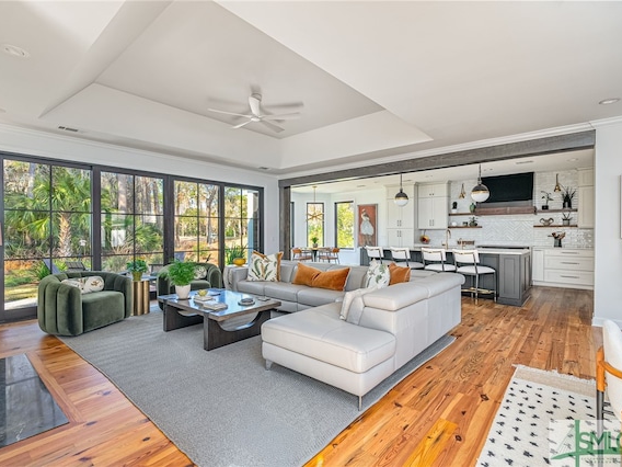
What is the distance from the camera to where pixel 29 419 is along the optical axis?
2091 millimetres

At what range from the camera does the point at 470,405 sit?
230 cm

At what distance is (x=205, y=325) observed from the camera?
130 inches

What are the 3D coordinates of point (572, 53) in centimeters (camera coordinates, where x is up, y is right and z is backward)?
(143, 208, -255)

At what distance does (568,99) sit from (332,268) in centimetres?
345

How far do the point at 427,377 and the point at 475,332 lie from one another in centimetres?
157

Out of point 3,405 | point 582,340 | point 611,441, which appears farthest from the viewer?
point 582,340

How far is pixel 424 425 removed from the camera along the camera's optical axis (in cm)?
206

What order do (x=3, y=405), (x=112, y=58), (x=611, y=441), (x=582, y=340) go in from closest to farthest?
(x=611, y=441)
(x=3, y=405)
(x=112, y=58)
(x=582, y=340)

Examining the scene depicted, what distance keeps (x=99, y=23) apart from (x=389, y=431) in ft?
10.8

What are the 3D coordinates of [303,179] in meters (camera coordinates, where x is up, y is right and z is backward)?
(1.27, -0.17, -7.53)

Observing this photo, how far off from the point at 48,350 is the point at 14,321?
167cm

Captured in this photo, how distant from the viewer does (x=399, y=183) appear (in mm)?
9157

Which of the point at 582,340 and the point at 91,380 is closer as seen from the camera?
the point at 91,380

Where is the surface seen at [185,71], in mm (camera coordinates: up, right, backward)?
(1951, -1516, -3870)

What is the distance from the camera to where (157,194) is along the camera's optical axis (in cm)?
580

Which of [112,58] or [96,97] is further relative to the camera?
[96,97]

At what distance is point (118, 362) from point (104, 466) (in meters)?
1.47

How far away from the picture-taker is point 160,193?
230 inches

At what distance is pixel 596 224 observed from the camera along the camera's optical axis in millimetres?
4228

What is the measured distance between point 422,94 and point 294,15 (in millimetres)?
1725

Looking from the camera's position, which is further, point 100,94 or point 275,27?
point 100,94

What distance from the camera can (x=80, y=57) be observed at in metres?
2.60
